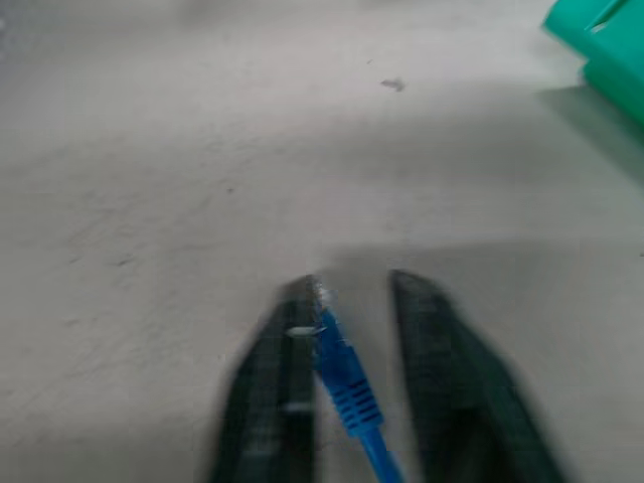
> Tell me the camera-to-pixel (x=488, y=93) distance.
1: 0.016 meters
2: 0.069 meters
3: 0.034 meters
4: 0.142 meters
4: 0.142 meters
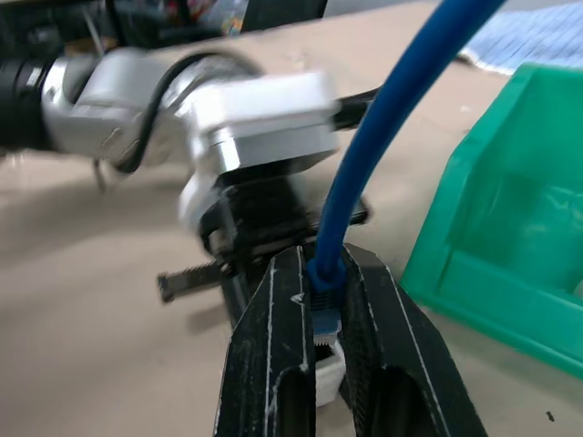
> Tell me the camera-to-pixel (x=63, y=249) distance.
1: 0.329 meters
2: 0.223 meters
2: 0.223 meters
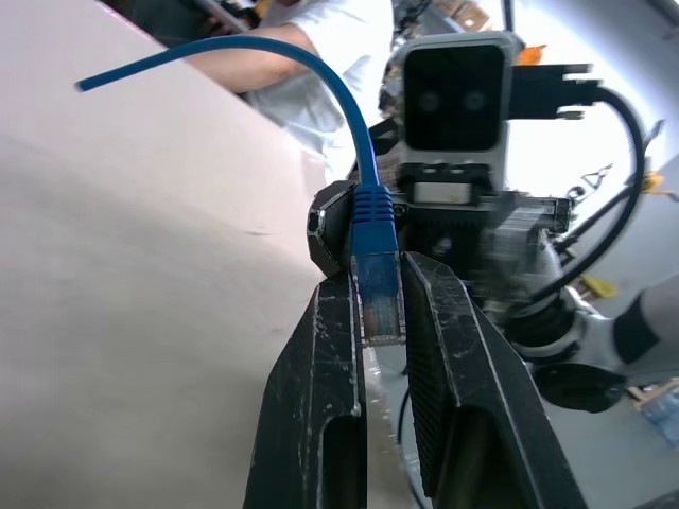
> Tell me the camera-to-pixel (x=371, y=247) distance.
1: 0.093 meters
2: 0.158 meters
1: 0.093 meters
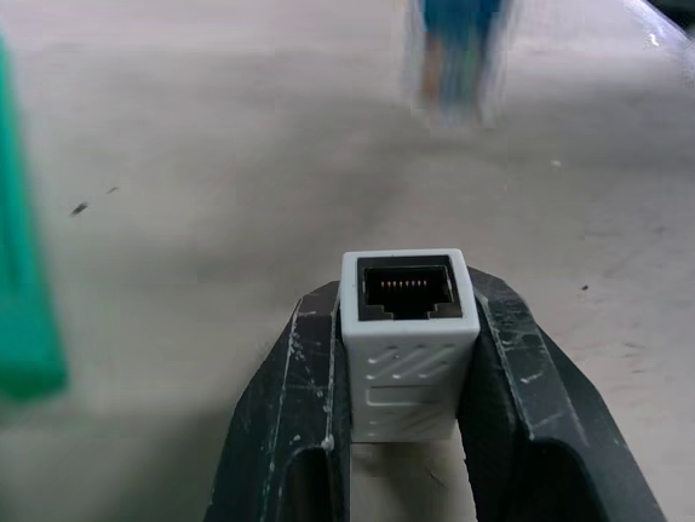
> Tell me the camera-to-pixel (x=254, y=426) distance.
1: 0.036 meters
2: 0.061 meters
2: 0.061 meters
